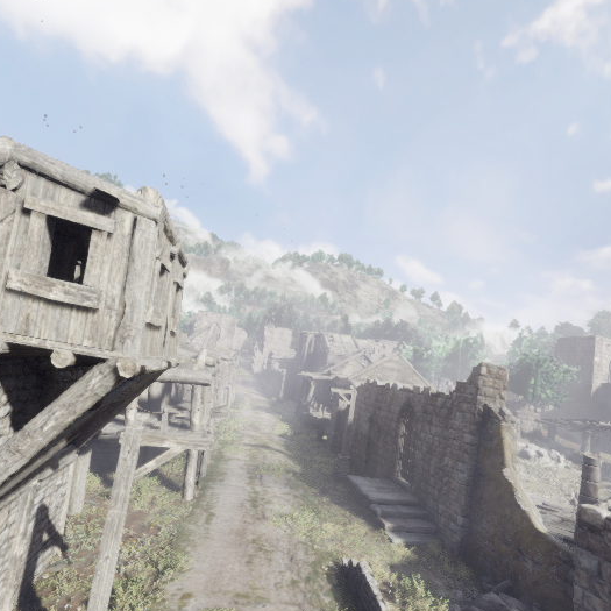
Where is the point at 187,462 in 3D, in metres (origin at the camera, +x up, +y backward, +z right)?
(-6.21, -14.37, -4.57)

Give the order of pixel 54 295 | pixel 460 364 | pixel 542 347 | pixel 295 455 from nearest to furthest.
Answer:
pixel 54 295
pixel 295 455
pixel 460 364
pixel 542 347

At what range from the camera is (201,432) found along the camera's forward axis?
1442 cm

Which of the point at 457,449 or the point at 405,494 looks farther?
the point at 405,494

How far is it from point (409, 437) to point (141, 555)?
12.5 meters

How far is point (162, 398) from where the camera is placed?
17872 mm

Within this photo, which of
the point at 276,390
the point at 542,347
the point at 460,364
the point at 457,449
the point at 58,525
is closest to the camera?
the point at 58,525

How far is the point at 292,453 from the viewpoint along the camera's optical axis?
2290 centimetres

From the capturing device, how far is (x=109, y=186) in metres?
6.60

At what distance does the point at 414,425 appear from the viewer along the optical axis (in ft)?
58.1

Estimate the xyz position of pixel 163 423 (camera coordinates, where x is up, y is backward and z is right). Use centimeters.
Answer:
(-464, -1443, -549)

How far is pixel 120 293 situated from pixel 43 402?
3.76 meters

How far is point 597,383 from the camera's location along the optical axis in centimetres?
3428

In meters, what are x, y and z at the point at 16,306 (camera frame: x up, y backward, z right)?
(-0.05, -6.09, -4.56)

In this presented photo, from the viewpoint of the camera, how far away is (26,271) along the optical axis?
6104mm

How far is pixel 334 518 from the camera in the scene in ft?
45.9

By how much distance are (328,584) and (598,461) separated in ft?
31.5

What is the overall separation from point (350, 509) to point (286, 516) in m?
3.97

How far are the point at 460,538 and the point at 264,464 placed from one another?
10.3 metres

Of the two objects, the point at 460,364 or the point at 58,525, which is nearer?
the point at 58,525

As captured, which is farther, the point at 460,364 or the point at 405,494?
the point at 460,364

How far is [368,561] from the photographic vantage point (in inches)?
450

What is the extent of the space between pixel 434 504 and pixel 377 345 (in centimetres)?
4285
